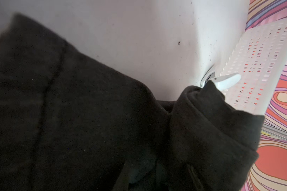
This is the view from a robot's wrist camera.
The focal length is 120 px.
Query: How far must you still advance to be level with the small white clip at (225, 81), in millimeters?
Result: 145 millimeters
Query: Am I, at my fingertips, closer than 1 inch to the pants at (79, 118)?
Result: nope
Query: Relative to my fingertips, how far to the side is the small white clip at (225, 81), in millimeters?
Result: right by 124 millimeters
